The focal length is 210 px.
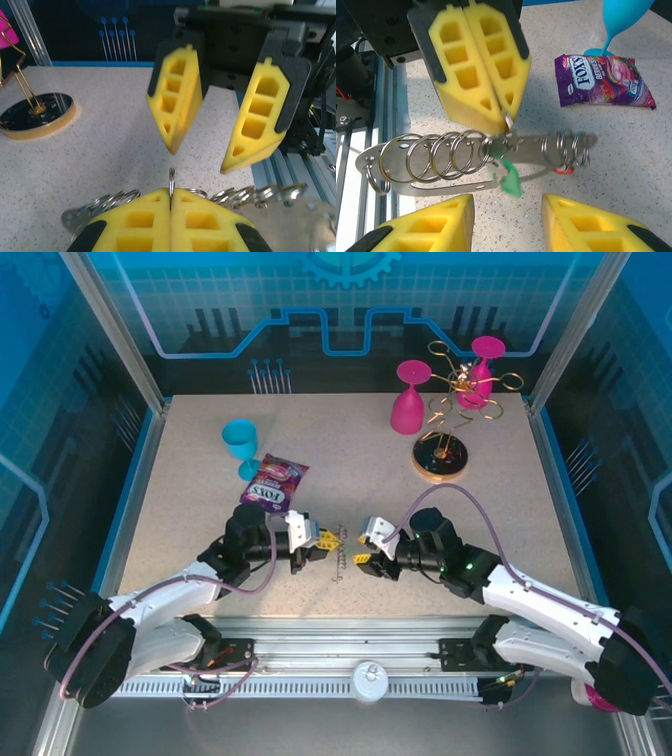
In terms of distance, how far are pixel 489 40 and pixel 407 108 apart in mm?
298

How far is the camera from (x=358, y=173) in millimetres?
274

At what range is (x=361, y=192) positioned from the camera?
260 mm

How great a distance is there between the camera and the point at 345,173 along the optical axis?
273mm

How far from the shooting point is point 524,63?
0.10m

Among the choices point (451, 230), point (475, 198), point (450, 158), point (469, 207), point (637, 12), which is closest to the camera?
point (451, 230)

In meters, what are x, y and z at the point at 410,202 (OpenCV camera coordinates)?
(-0.118, 0.093, 0.256)

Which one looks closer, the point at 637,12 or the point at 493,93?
the point at 493,93

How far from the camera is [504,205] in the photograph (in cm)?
25.5

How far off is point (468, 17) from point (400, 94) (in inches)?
12.85

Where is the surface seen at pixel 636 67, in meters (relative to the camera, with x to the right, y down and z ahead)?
(0.285, -0.131, 0.438)

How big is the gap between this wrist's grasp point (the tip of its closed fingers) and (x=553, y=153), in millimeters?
38

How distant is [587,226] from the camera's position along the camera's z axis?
0.07 meters

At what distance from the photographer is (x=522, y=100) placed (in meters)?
0.37

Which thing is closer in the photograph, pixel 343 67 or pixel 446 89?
pixel 446 89

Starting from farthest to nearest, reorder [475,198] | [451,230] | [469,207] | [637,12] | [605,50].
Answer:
[605,50] > [637,12] > [475,198] > [469,207] > [451,230]

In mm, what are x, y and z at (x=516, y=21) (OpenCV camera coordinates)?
(6, -55, 105)

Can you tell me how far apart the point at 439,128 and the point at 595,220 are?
0.942 ft

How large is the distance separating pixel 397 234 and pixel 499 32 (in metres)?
0.10

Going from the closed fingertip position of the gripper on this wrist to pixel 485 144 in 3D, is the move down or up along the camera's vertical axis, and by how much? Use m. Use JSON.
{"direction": "up", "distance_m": 0.026}

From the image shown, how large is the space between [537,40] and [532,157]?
0.44m

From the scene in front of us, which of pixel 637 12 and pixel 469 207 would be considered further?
pixel 637 12

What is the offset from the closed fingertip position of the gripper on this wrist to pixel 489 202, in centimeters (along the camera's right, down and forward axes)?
(-2.1, 5.9, 16.4)

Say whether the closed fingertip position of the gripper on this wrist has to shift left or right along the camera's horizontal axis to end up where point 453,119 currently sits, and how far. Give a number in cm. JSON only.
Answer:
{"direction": "left", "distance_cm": 2.9}

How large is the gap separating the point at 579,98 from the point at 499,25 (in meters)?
0.28

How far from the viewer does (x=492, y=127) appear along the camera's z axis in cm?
10.2

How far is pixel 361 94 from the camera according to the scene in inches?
13.67
